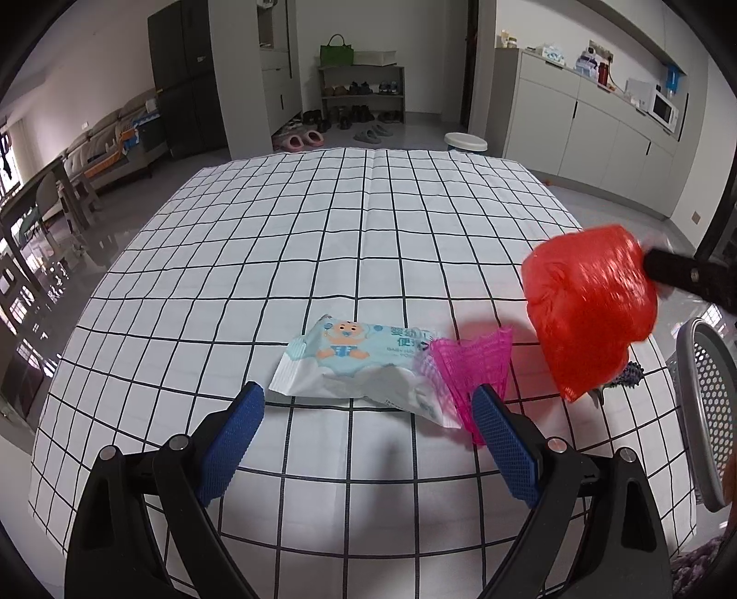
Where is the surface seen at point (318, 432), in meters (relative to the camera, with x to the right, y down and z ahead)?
(-0.031, 0.076, 0.160)

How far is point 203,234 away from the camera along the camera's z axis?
1.006 feet

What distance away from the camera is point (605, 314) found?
105mm

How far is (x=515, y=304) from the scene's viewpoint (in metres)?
0.225

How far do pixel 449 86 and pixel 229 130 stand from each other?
213.7 centimetres

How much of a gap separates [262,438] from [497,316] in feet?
0.652

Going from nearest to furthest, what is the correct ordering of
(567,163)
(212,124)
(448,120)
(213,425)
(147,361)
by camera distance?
(213,425) → (147,361) → (567,163) → (212,124) → (448,120)

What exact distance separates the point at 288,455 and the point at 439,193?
35.0 cm

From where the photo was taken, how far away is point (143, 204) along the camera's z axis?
4.931ft

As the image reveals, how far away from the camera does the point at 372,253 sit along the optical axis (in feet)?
0.876

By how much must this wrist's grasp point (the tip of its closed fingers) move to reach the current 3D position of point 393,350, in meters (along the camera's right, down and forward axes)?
(0.014, -0.010, 0.033)

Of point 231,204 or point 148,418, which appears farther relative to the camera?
point 231,204

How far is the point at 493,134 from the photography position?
1.392m

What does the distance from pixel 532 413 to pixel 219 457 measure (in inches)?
7.32

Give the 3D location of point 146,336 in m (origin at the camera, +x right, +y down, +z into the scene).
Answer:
(-0.211, 0.026, 0.206)

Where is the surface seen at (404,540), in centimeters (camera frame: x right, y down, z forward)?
(2.0, 12.8, 11.6)

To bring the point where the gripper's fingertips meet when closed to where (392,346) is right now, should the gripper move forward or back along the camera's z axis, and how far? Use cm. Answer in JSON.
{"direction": "forward", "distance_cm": 3.6}

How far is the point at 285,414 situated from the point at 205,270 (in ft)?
0.609

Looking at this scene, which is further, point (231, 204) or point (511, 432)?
point (231, 204)

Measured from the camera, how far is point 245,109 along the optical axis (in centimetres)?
142.6

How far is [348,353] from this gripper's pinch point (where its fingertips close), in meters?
0.036

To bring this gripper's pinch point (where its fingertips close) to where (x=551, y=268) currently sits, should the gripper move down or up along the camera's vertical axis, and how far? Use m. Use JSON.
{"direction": "up", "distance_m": 0.056}

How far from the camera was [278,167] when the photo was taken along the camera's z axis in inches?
16.88

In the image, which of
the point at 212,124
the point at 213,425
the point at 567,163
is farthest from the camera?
the point at 212,124

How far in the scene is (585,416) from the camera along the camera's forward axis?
0.154 m

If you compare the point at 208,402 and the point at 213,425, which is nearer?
the point at 213,425

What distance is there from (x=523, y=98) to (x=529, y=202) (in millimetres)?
1323
